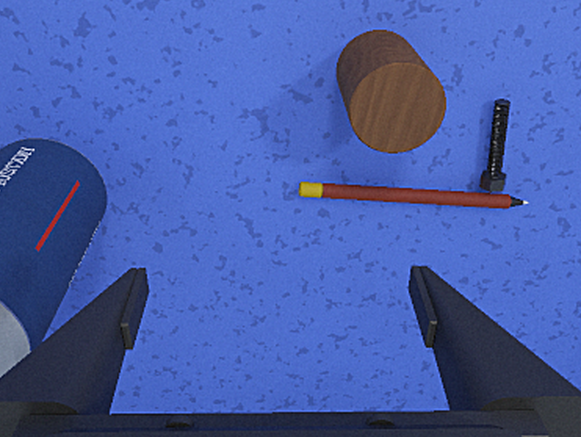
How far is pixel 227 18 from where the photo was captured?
0.875ft

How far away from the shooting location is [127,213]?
1.068ft

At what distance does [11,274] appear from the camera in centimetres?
21.7

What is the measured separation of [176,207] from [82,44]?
102 mm

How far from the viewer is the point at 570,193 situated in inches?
12.87

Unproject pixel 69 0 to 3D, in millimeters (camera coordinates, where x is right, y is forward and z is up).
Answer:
(-106, 260, 104)

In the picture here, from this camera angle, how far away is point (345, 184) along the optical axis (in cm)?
31.9

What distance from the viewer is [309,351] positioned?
38.8 centimetres

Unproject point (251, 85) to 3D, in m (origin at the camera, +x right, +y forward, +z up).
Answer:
(-0.020, 0.286, 0.069)

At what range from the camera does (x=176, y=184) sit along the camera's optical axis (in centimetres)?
31.6

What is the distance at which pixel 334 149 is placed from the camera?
12.09 inches
